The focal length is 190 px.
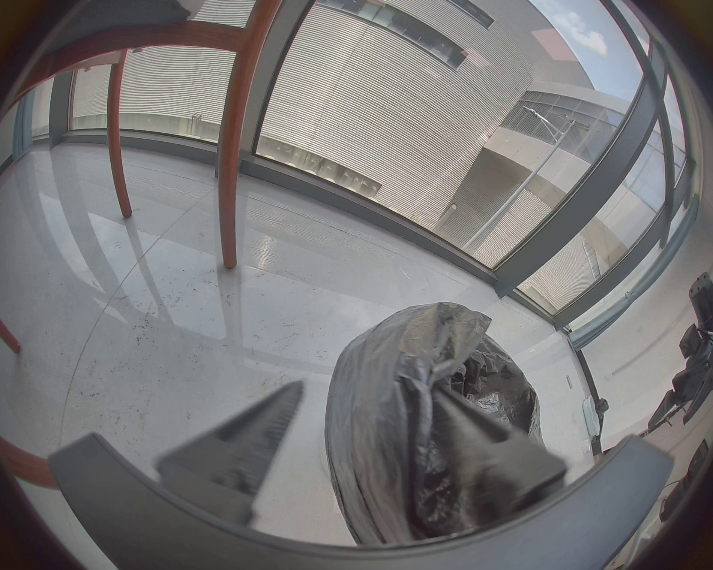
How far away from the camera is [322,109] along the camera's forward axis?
51.5 centimetres

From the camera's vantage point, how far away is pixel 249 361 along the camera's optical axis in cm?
28.8

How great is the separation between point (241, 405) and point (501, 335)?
0.953 m

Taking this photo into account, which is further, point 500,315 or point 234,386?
point 500,315

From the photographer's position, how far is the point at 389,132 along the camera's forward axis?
1.885 feet

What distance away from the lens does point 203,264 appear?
34.9 cm

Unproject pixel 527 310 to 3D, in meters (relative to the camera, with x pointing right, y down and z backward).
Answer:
(1.240, 0.186, -1.125)

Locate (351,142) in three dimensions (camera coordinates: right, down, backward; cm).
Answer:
(-1.6, -51.8, -61.1)

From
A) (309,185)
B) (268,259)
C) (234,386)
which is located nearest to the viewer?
(234,386)

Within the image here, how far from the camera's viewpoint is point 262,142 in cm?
57.7

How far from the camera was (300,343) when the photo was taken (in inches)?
14.10

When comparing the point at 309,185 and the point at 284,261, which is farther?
the point at 309,185

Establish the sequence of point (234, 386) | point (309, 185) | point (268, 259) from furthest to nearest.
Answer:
1. point (309, 185)
2. point (268, 259)
3. point (234, 386)

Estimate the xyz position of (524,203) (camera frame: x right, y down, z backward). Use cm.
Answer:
(82.0, -40.0, -72.1)

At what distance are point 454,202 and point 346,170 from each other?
0.479 metres

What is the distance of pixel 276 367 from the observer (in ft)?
1.001

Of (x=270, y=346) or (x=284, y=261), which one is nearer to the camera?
(x=270, y=346)

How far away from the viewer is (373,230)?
77.4 centimetres

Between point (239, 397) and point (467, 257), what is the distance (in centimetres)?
106.5

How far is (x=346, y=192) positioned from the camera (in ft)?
2.403

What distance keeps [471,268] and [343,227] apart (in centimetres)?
68.4

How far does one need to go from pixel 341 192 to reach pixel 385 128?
29.0cm

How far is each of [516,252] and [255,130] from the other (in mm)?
1382
